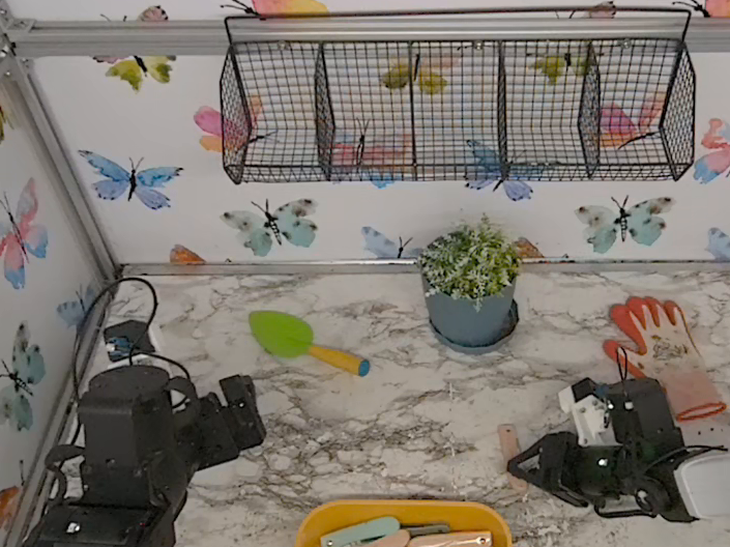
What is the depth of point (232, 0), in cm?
94.8
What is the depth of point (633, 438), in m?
0.83
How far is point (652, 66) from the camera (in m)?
0.96
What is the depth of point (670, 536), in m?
0.95
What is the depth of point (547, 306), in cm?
119.0
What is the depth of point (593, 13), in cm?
96.2
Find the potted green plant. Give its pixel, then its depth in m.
(470, 270), 1.010 m
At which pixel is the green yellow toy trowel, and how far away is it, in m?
(286, 334), 1.161 m
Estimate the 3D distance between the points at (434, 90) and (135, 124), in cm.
41.5
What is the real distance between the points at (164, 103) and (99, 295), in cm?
37.7
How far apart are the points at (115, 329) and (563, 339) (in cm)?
67.0
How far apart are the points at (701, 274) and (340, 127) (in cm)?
61.0
